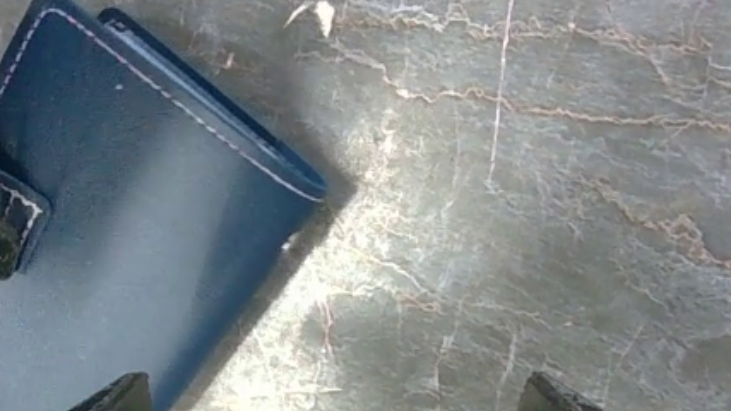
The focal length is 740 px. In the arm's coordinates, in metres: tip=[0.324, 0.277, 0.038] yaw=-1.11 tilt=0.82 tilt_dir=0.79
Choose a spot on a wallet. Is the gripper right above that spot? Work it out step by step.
Wallet: at (151, 194)
Spot straight below the gripper: (378, 358)
Gap right in the picture ≈ -0.052 m
Gap up in the picture ≈ 0.039 m
Picture right, in the arm's axes = (cos(yaw), sin(yaw)) = (cos(-1.11), sin(-1.11)) = (0.445, -0.896)
Picture up, in the arm's axes = (-sin(yaw), cos(yaw)) = (0.896, 0.445)
Move = gap right × picture right + gap up × picture up = -0.052 × (0.445, -0.896) + 0.039 × (0.896, 0.445) = (0.012, 0.064) m
Target = tip + move = (0.324, 0.277) + (0.012, 0.064) = (0.336, 0.341) m
Length of the move = √(0.012² + 0.064²) = 0.065 m
Lined up (within 0.02 m)? 0.065 ≥ 0.02, so no
